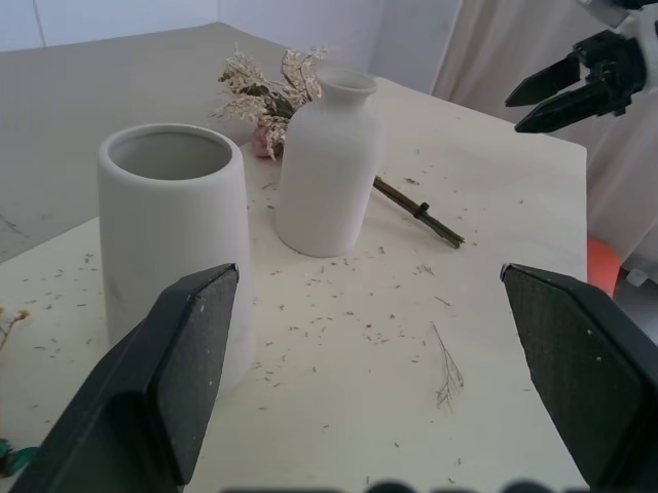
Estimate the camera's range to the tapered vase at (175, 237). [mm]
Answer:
The tapered vase at (175, 237) sits about 172 millimetres away.
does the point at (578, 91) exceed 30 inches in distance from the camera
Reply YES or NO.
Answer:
NO
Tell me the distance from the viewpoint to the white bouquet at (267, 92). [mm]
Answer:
Roughly 432 millimetres from the viewpoint.
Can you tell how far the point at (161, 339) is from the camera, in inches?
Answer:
Approximately 2.6 inches.
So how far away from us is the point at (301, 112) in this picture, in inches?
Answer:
Close to 11.6 inches.
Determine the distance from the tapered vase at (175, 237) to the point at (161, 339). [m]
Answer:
0.113 metres
